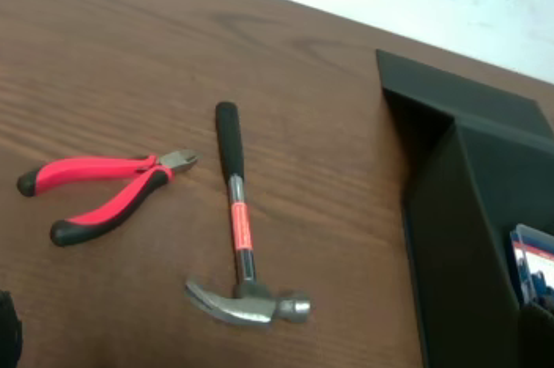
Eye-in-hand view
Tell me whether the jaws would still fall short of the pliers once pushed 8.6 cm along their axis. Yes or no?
Yes.

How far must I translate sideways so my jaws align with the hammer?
Left by 0.8 cm.

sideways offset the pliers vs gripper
Left by 7.2 cm.

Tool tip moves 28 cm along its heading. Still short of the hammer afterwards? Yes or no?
No.

